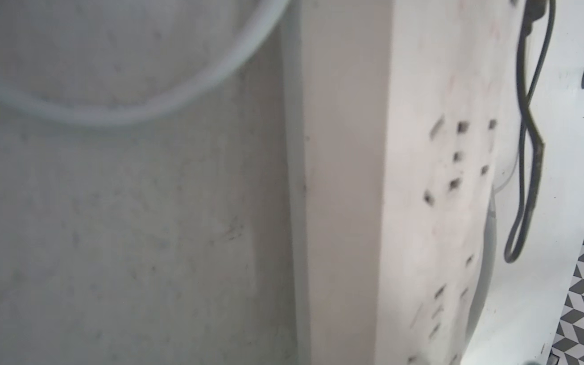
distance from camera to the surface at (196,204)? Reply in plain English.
Its depth is about 7.1 cm.
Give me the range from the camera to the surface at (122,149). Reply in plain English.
Around 6.0 cm.
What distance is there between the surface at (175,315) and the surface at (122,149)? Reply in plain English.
4.0 cm
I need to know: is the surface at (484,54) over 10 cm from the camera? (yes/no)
No
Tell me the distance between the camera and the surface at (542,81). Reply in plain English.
Depth: 20.5 cm.
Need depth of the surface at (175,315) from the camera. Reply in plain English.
Its depth is about 7.6 cm.
